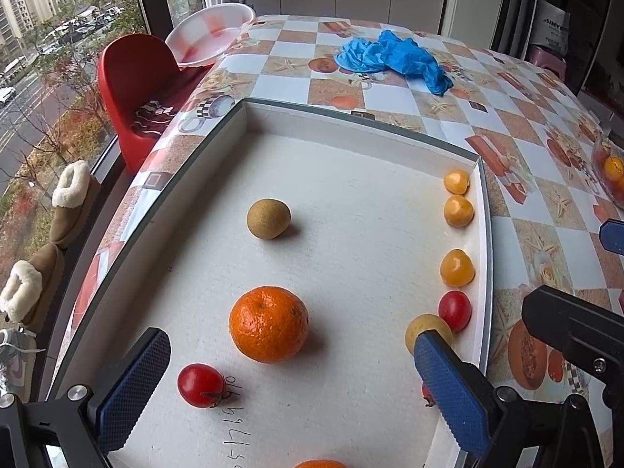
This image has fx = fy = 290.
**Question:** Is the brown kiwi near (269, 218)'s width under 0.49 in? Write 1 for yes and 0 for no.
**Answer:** 0

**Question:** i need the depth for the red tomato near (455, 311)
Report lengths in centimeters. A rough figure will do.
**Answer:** 15 cm.

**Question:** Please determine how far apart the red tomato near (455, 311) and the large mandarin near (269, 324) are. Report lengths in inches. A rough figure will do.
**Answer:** 4 in.

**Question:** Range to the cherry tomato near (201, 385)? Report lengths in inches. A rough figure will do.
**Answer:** 5 in.

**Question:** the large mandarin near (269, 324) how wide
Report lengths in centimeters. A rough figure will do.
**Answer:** 4 cm.

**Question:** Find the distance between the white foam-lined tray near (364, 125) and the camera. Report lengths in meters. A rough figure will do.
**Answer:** 0.22 m.

